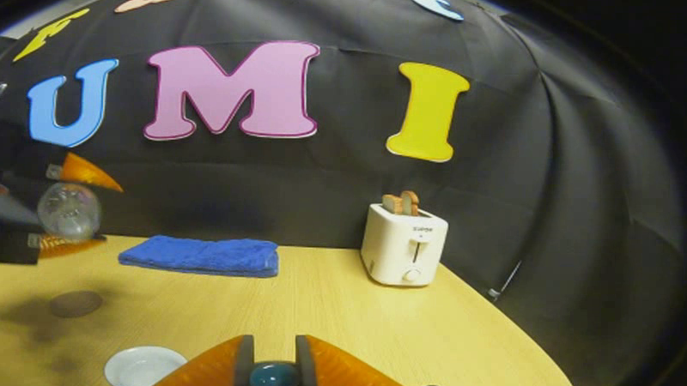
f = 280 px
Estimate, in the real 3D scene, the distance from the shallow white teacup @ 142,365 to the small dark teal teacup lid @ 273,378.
216 millimetres
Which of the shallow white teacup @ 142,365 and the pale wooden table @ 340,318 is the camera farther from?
The pale wooden table
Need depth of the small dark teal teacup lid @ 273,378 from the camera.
83 millimetres
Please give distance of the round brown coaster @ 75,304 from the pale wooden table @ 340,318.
455 millimetres
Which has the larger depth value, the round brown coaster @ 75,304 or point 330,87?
Point 330,87
